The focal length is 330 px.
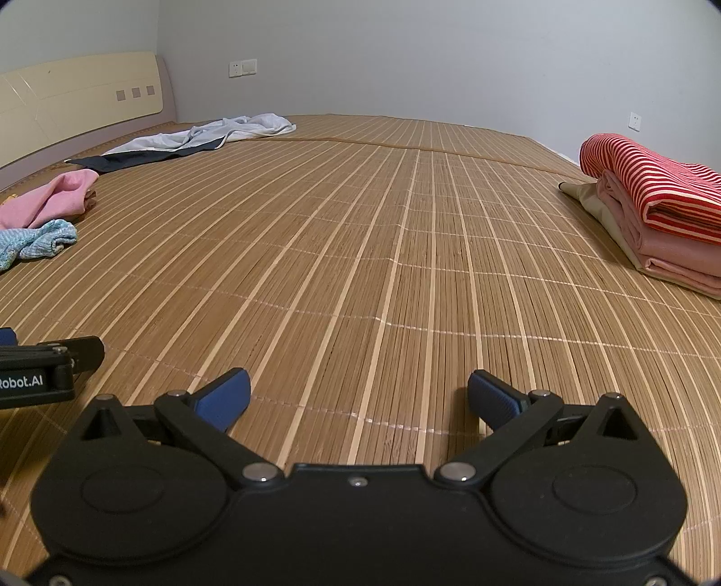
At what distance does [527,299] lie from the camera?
0.197 metres

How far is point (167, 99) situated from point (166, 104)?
0.039 m

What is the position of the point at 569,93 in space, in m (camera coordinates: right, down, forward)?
(1.019, -0.969, 1.146)

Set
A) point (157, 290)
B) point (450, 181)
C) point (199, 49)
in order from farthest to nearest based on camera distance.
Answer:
point (199, 49) > point (450, 181) > point (157, 290)

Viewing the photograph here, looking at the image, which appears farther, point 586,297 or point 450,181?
point 450,181

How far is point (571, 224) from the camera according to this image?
0.312 metres

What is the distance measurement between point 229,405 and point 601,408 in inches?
4.66

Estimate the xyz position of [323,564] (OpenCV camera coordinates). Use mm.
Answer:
(-5, 37, 35)

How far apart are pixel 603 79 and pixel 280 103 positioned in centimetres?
166.0

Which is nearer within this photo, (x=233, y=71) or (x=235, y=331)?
(x=235, y=331)

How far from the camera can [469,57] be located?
118.4cm

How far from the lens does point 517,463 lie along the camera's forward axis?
54 millimetres

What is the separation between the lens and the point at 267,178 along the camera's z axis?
15.93 inches

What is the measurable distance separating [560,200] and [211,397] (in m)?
0.475

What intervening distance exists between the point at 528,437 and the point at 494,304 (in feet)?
0.449

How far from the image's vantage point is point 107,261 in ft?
0.755

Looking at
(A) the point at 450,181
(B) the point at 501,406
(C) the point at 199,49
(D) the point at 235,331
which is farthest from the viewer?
(C) the point at 199,49

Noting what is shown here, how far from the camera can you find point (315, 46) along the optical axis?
4.235 feet

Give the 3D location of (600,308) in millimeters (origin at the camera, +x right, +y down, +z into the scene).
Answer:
(167, 9, 186)

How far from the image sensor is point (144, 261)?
0.752ft

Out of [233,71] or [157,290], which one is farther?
[233,71]

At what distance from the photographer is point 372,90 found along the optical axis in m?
1.373

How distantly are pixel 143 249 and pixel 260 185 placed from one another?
0.173m
